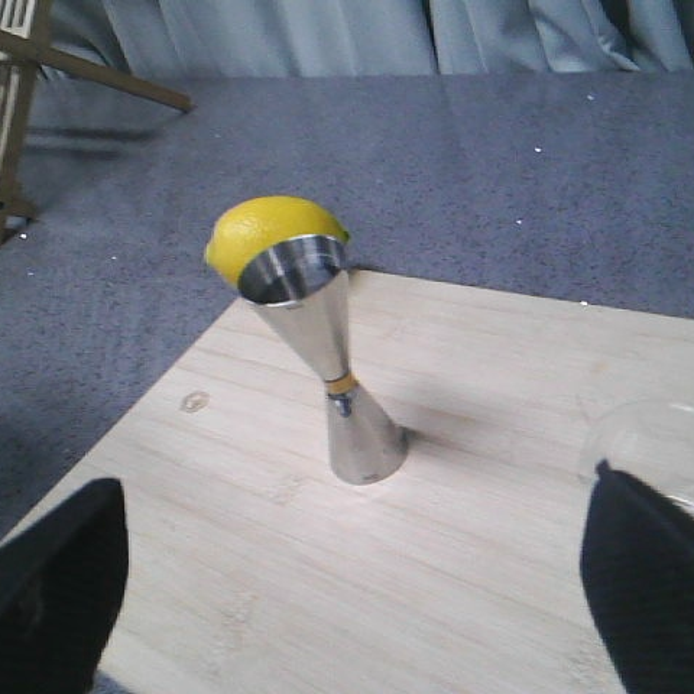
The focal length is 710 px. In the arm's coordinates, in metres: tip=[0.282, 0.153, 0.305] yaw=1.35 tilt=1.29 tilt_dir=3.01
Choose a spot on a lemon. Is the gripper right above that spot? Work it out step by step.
Lemon: at (255, 224)
Going straight down, the gripper lands: below the image
Offset right in the image ~ -0.093 m
Offset up in the image ~ 0.310 m
Image right, in the arm's axes = (cos(yaw), sin(yaw)) = (cos(1.35), sin(1.35)) = (0.219, 0.976)
Image up, in the arm's axes = (-sin(yaw), cos(yaw)) = (-0.976, 0.219)
Move = offset right * image right + offset up * image up = -0.093 * (0.219, 0.976) + 0.310 * (-0.976, 0.219) = (-0.323, -0.023) m
Goal = tip + move = (0.282, 0.153) + (-0.323, -0.023) = (-0.041, 0.130) m
Distance to move = sqrt((-0.323)**2 + (-0.023)**2) = 0.324 m
Lined up (within 0.02 m)? 0.324 >= 0.02, so no
